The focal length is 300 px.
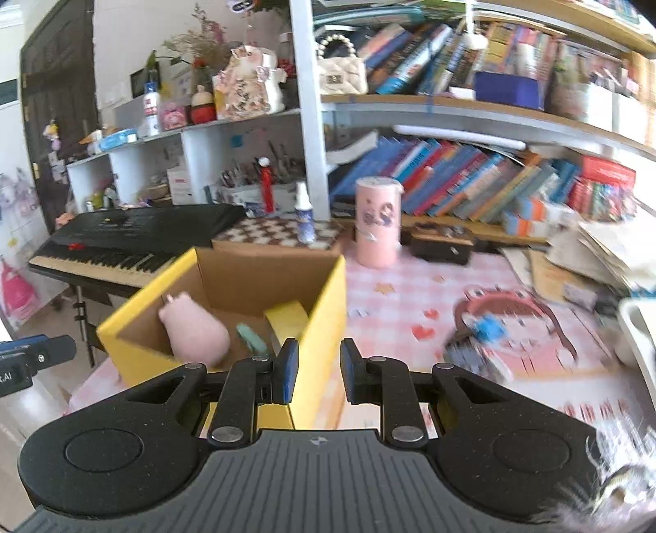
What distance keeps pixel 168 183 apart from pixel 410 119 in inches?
32.77

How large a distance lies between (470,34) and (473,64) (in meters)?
0.12

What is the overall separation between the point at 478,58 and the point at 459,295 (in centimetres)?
52.4

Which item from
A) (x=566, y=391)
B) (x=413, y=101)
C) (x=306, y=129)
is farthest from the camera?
(x=306, y=129)

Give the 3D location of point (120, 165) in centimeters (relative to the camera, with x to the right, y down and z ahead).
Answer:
(-73.9, -40.2, 93.5)

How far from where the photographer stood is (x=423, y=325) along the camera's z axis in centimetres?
43.2

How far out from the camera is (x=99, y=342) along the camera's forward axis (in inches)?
41.55

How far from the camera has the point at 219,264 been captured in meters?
0.45

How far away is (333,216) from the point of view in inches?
28.53

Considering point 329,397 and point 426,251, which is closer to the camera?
point 329,397

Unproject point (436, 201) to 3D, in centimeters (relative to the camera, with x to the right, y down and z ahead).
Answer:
(28.7, -17.0, 68.3)

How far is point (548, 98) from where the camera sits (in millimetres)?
469

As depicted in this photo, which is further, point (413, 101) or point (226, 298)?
point (413, 101)

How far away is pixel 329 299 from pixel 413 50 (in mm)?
564

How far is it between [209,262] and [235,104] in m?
0.41

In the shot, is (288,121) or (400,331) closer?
(400,331)

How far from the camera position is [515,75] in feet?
1.43

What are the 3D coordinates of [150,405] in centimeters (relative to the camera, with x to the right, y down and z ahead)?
(-4.0, 3.2, 6.0)

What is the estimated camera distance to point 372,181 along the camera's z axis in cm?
54.5

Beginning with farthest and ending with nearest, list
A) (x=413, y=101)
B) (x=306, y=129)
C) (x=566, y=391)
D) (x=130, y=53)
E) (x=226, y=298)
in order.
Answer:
(x=130, y=53), (x=306, y=129), (x=413, y=101), (x=226, y=298), (x=566, y=391)

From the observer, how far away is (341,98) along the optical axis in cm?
57.0

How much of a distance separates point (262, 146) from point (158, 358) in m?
0.86

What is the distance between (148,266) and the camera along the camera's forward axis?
0.64m
